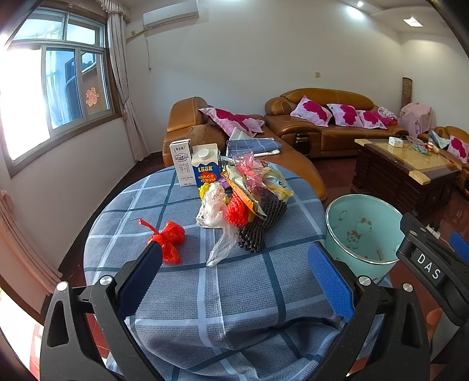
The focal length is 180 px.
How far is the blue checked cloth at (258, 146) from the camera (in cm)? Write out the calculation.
True size: about 37.6 cm
Opposite edges: (227, 148), (280, 145)
Size in the image = sqrt((280 - 227)^2 + (148 - 145)^2) = 53 px
Distance from the camera = focal length * true size / size in the image = 180 * 37.6 / 53 = 127.7 cm
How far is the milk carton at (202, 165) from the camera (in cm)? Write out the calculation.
True size: about 7.0 cm
Opposite edges: (192, 167), (218, 164)
Size in the image = sqrt((218 - 192)^2 + (167 - 164)^2) = 26 px
Distance from the camera = focal length * true size / size in the image = 180 * 7.0 / 26 = 48.5 cm
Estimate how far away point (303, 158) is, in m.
1.111
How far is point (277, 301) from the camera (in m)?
0.204
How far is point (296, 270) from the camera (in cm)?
23.8
